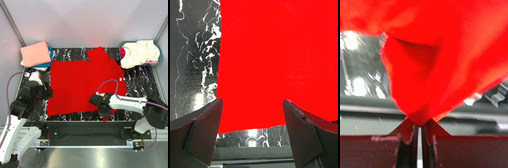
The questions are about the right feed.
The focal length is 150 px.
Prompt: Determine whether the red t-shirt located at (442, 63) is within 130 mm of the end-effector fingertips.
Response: Yep.

